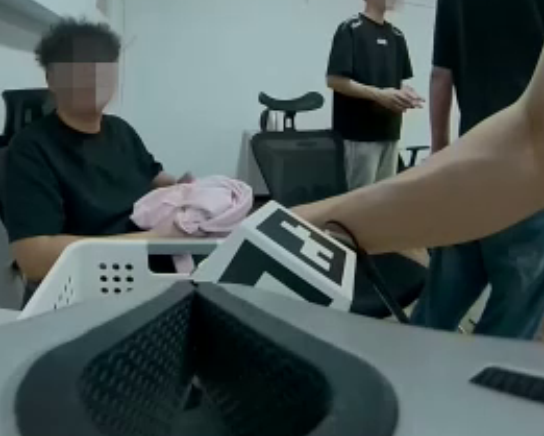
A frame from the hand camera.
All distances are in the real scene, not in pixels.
est. distance point 163,67 to point 78,245 ... 2.53 meters
less depth (point 124,46 vs point 174,163) ... point 124,46
point 92,3 depth ... 1.34 meters
foreground pick, point 163,67 vs point 359,49 ... point 359,49
point 221,51 z distance from camera ... 2.45 meters
true distance point 124,46 to point 221,51 ... 0.87 meters
viewer distance to point 78,245 ... 0.31 meters
